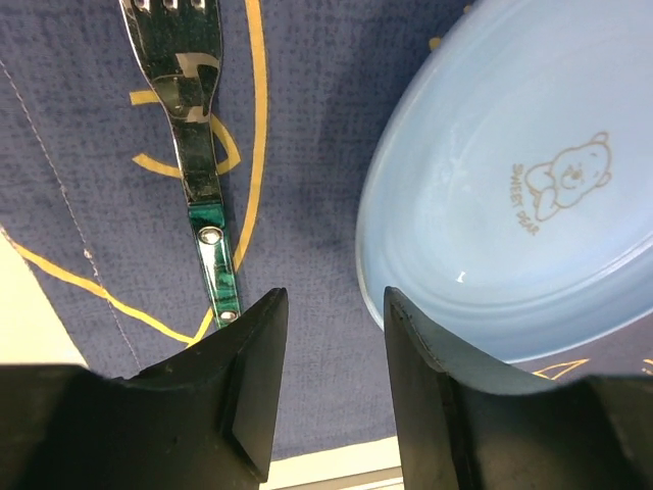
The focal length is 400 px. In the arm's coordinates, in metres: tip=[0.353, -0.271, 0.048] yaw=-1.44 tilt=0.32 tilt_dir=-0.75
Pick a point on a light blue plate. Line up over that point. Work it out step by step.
Light blue plate: at (506, 211)
Where the gripper would land: (319, 254)
Offset right in the image ≈ 0.083 m
Offset up in the image ≈ 0.010 m
Image right, in the arm's axes = (cos(yaw), sin(yaw)) = (cos(-1.44), sin(-1.44)) = (0.130, -0.991)
Image up, in the arm's axes = (-sin(yaw), cos(yaw)) = (0.991, 0.130)
Move = offset right * image right + offset up * image up = 0.083 * (0.130, -0.991) + 0.010 * (0.991, 0.130) = (0.021, -0.081) m
Target = tip + move = (0.353, -0.271) + (0.021, -0.081) = (0.374, -0.352) m
Length of the move = sqrt(0.021^2 + (-0.081)^2) = 0.084 m
Lined up before moving (within 0.02 m)? 0.084 >= 0.02, so no
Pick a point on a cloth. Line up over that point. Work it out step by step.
Cloth: at (318, 71)
Where the gripper would land: (319, 254)
Offset right in the image ≈ 0.002 m
Offset up in the image ≈ 0.074 m
Image right, in the arm's axes = (cos(yaw), sin(yaw)) = (cos(-1.44), sin(-1.44)) = (0.130, -0.991)
Image up, in the arm's axes = (-sin(yaw), cos(yaw)) = (0.991, 0.130)
Move = offset right * image right + offset up * image up = 0.002 * (0.130, -0.991) + 0.074 * (0.991, 0.130) = (0.074, 0.008) m
Target = tip + move = (0.353, -0.271) + (0.074, 0.008) = (0.427, -0.263) m
Length of the move = sqrt(0.074^2 + 0.008^2) = 0.074 m
Lined up before moving (within 0.02 m)? 0.074 >= 0.02, so no
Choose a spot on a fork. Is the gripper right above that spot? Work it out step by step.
Fork: at (176, 35)
Where the gripper would land: (319, 254)
Offset right in the image ≈ -0.037 m
Offset up in the image ≈ 0.088 m
Image right, in the arm's axes = (cos(yaw), sin(yaw)) = (cos(-1.44), sin(-1.44)) = (0.130, -0.991)
Image up, in the arm's axes = (-sin(yaw), cos(yaw)) = (0.991, 0.130)
Move = offset right * image right + offset up * image up = -0.037 * (0.130, -0.991) + 0.088 * (0.991, 0.130) = (0.082, 0.048) m
Target = tip + move = (0.353, -0.271) + (0.082, 0.048) = (0.435, -0.223) m
Length of the move = sqrt(0.082^2 + 0.048^2) = 0.095 m
Lined up (within 0.02 m)? 0.095 >= 0.02, so no
